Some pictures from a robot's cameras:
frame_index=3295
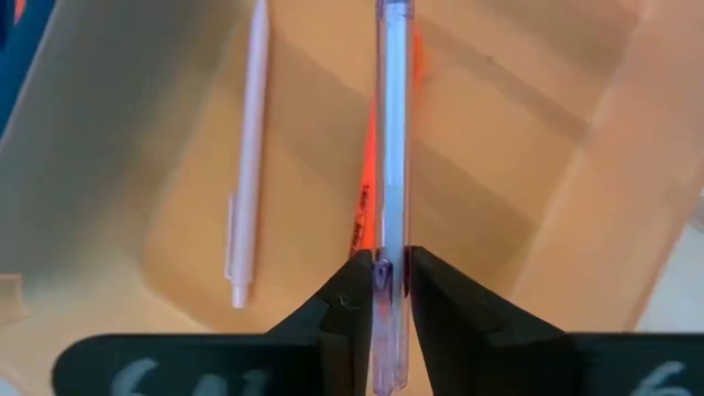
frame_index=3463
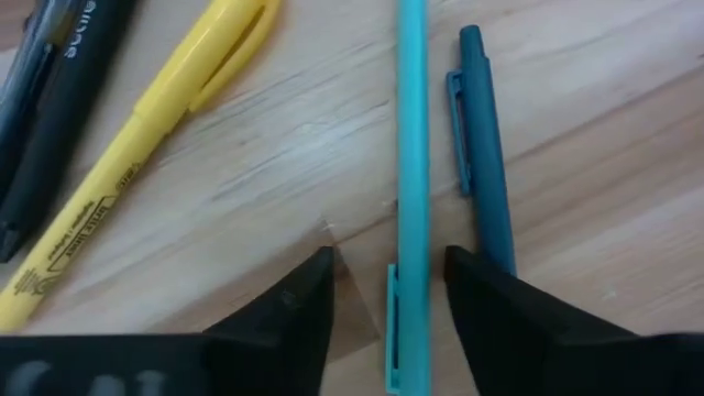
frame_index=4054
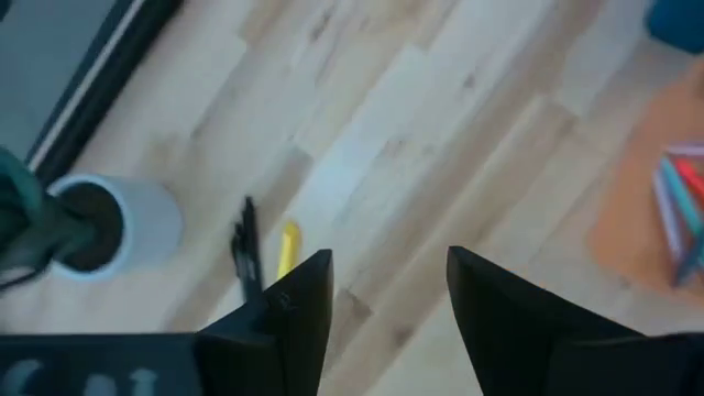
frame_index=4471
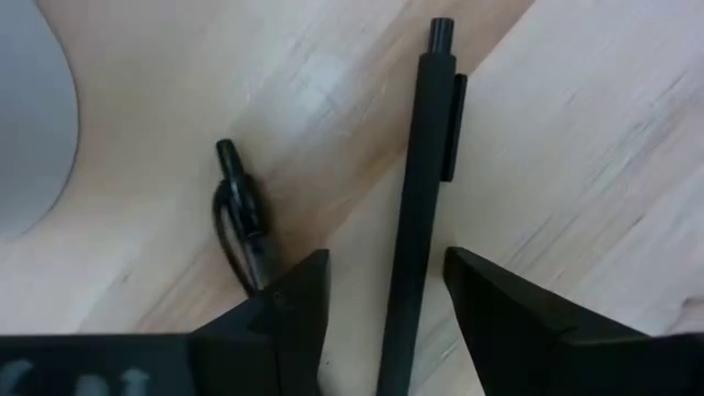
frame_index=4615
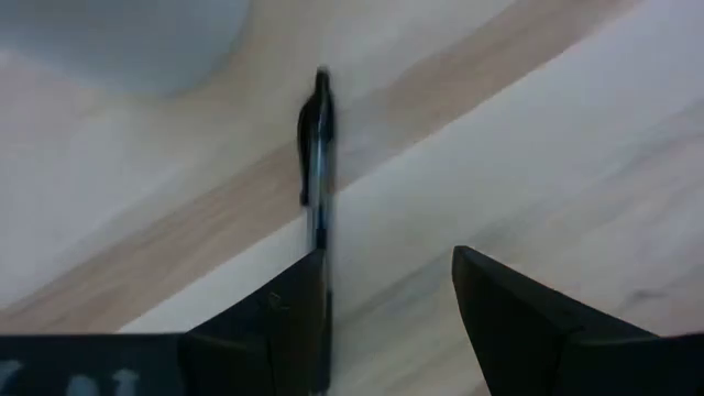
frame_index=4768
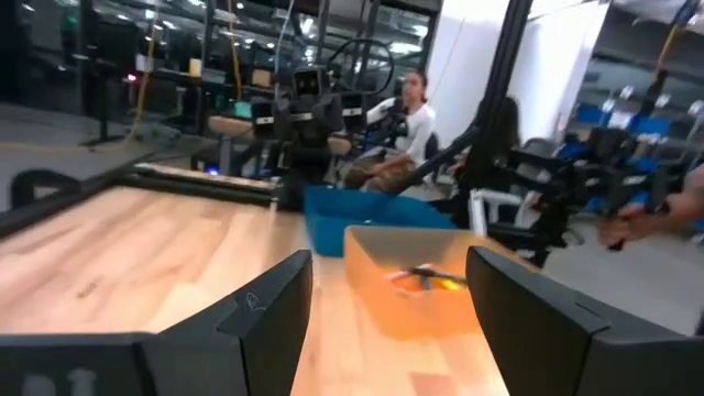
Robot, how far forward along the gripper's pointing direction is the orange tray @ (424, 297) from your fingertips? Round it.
23 centimeters
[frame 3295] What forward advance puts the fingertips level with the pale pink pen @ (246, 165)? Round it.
6 centimeters
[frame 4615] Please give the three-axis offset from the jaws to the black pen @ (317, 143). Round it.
Left by 3 centimeters, up by 3 centimeters, forward by 5 centimeters
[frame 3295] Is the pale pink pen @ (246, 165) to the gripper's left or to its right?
Left
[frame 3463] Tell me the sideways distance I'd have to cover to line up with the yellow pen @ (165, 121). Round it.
Left by 6 centimeters
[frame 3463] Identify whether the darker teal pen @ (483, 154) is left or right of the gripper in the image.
Right
